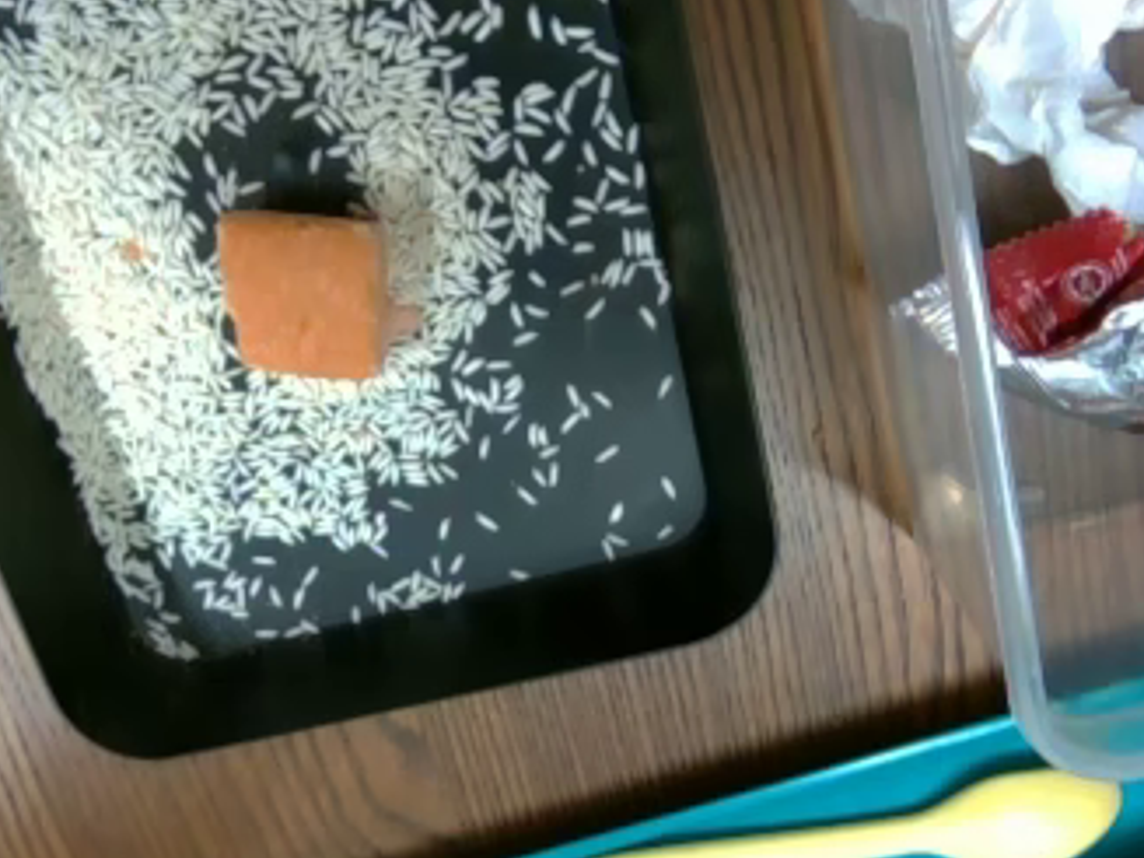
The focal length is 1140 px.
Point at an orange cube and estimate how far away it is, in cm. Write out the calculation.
Position in the image: (302, 260)
Opposite edges: (226, 288), (386, 303)
Size in the image = √((386 - 226)² + (303 - 288)²) = 161 px
True size ≈ 3.8 cm
Depth = focal length · true size / size in the image = 1140 · 3.8 / 161 = 26.9 cm
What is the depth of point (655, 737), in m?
0.34
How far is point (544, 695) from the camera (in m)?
0.33
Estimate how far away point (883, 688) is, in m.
0.33
